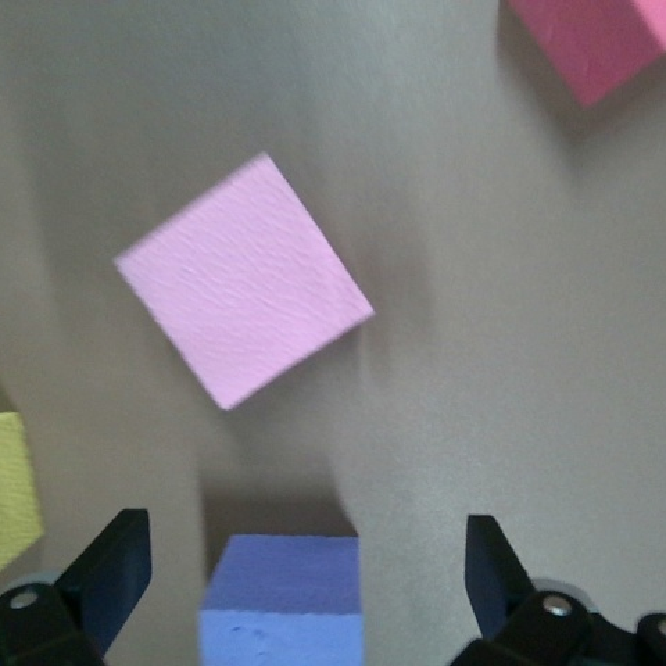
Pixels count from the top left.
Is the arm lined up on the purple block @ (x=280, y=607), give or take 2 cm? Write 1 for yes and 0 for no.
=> 0
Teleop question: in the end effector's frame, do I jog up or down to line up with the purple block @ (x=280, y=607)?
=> down
